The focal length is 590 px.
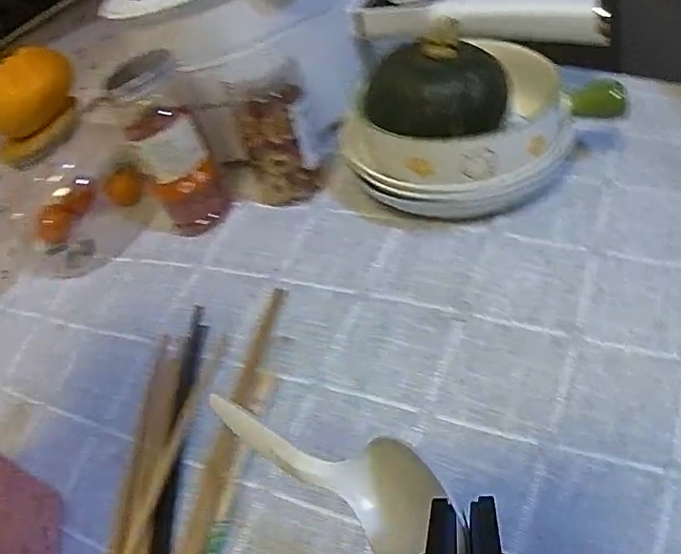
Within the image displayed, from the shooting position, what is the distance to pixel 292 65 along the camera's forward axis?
415 millimetres

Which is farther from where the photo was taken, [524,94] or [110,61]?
[110,61]

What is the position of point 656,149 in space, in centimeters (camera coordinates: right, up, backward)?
(25.2, 11.5, -42.6)

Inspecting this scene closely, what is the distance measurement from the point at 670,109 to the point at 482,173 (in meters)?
0.237

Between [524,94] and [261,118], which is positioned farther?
[261,118]

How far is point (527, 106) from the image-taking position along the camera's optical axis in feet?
1.278

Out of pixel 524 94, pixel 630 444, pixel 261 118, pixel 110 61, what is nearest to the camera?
pixel 630 444

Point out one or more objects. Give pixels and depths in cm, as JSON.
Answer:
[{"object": "green squash", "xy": [436, 93], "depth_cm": 36.7}, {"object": "orange", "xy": [27, 89], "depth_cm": 40.7}, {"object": "white ladle-like spoon", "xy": [370, 475], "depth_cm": 17.0}, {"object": "blue checked tablecloth", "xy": [522, 356], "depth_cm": 32.7}]

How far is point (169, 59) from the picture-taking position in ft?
1.295

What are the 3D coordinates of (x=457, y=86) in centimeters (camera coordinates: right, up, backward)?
(7.1, 12.7, -36.6)

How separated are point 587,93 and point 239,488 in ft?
1.160

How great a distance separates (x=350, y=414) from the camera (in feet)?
1.086

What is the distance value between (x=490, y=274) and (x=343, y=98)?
22.8cm

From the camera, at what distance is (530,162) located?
377mm

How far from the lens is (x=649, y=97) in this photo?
0.480 m

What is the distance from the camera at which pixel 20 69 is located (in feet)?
1.330

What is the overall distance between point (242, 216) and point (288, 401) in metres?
0.191

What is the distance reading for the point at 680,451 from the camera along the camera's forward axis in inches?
10.22
